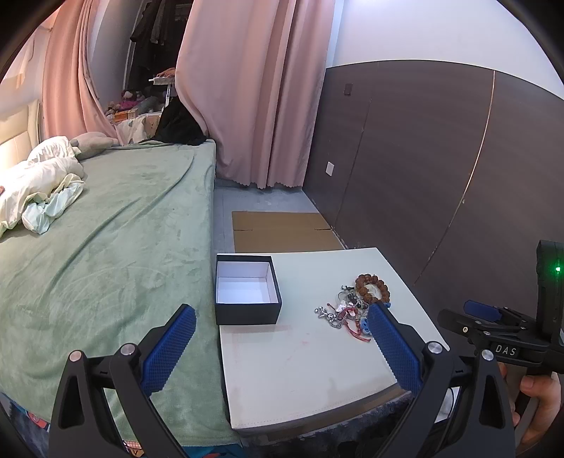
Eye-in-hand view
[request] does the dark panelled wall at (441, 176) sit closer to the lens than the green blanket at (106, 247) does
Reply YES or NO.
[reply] NO
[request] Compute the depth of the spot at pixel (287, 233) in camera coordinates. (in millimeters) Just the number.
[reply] 1419
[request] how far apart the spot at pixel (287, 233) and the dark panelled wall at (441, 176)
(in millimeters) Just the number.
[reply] 983
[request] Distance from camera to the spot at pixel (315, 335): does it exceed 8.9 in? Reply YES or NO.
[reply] YES
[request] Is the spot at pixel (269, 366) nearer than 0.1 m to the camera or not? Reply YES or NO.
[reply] NO
